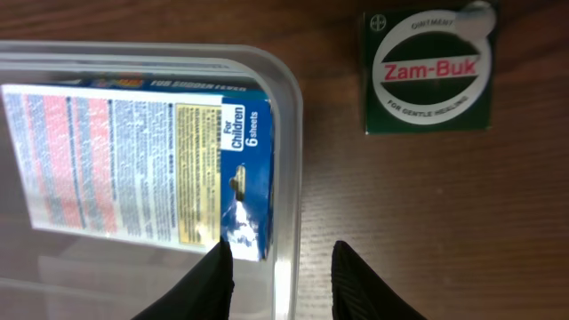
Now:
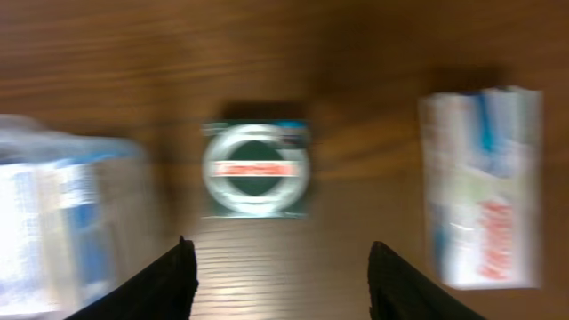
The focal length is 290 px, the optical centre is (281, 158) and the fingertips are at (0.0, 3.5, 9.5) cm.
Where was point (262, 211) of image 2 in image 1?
[435, 122]
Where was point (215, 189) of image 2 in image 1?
[385, 98]
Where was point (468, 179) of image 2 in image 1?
out of view
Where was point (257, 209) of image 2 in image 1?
[429, 120]
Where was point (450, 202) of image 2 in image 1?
out of view
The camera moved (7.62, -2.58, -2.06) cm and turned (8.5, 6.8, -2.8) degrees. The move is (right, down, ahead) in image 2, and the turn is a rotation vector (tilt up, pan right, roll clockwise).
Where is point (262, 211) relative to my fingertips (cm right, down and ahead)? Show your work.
Same point in image 1: (435, 122)
Lens distortion: small
Corrected for the turn = (435, 122) rotated by (-8.5, -6.8, 2.8) degrees = (393, 172)
Shift in x = 393 - 262 = 131 px
Pixels from centre = 393 - 281 = 112 px
Depth = (focal length × move right - pixels from centre × move ahead) / shift = (290 × 7.62 - 112 × (-2.06)) / 131 = (2209.8 - (-230.72)) / 131 = 2440.52 / 131 = 18.6 cm
Right of the camera = (x - centre x) × depth / focal length = (262 - 281) × 18.6 / 290 = -1.2 cm
Down from the camera = (y - centre y) × depth / focal length = (211 - 158) × 18.6 / 290 = 3.4 cm
Offset = (right, down, depth) - fingertips = (-1.2, 3.4, 18.6) - (0.0, 3.5, 9.5) = (-1.2, -0.1, 9.1) cm
If I closed now, would that point be between the fingertips? no
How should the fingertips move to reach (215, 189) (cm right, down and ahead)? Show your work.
Same point in image 1: (385, 98)
Lens distortion: small
Corrected for the turn = (385, 98) rotated by (-8.5, -6.8, 2.8) degrees = (348, 147)
Shift in x = 348 - 215 = 133 px
Pixels from centre = 348 - 281 = 67 px
Depth = (focal length × move right - pixels from centre × move ahead) / shift = (290 × 7.62 - 67 × (-2.06)) / 133 = (2209.8 - (-138.02)) / 133 = 2347.82 / 133 = 17.7 cm
Right of the camera = (x - centre x) × depth / focal length = (215 - 281) × 17.7 / 290 = -4.0 cm
Down from the camera = (y - centre y) × depth / focal length = (189 - 158) × 17.7 / 290 = 1.9 cm
Offset = (right, down, depth) - fingertips = (-4.0, 1.9, 17.7) - (0.0, 3.5, 9.5) = (-4.0, -1.6, 8.2) cm
If I closed now, would that point be between the fingertips? no
